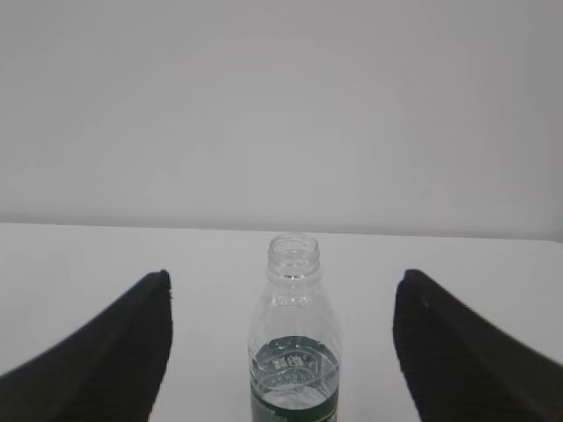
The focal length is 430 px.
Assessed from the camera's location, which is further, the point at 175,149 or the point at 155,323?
the point at 175,149

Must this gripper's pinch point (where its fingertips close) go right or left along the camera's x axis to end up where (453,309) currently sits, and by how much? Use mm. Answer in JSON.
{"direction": "right", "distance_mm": 38}

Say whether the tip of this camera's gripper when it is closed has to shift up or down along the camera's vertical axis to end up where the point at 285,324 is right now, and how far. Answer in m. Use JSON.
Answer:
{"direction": "down", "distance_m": 0.050}

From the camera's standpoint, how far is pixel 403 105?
527mm

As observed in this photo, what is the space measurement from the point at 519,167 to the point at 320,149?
0.249 metres

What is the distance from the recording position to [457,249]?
0.554 m

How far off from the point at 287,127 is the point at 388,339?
0.922 feet

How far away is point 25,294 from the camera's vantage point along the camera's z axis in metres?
0.483

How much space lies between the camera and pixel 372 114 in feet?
1.758

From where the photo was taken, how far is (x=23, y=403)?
0.063 metres

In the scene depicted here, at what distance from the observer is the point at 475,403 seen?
7.5cm

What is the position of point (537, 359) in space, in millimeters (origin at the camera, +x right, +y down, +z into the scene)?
(44, 29, 76)

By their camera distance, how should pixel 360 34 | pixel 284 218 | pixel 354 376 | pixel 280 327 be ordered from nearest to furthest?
1. pixel 280 327
2. pixel 354 376
3. pixel 360 34
4. pixel 284 218

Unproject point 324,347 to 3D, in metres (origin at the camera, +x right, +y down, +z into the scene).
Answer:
(0.024, 0.091, 0.259)

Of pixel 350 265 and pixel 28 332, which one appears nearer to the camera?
pixel 28 332

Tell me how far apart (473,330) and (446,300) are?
13 millimetres

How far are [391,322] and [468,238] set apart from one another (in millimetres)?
208

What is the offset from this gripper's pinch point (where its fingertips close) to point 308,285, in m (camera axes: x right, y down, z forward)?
(0.016, 0.027, 0.129)

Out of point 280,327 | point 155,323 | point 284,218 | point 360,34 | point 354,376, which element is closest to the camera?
point 155,323

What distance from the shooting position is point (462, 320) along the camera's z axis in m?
0.089

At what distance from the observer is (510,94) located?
50.8 centimetres

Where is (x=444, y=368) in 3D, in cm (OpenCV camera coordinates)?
(3.3, 3.5, 8.9)

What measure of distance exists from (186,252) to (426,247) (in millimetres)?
308

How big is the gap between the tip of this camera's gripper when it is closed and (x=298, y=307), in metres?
0.137

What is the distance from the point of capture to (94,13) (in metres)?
0.503

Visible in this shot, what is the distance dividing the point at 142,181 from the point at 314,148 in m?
0.246

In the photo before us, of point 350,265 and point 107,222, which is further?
point 107,222
